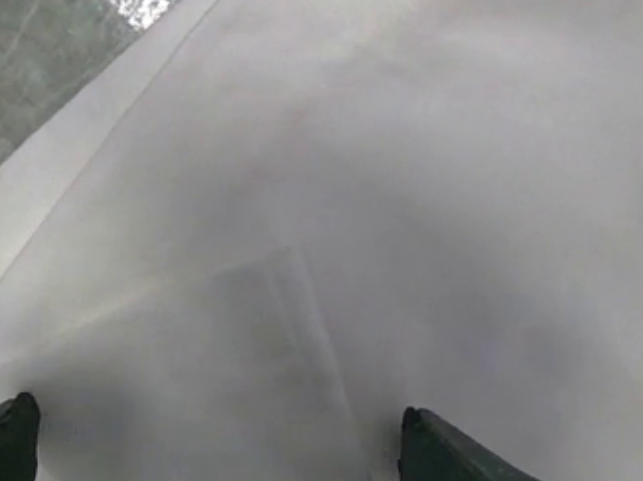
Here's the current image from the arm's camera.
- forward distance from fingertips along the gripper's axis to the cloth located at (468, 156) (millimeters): 38
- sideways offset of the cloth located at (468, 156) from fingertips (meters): right 0.047
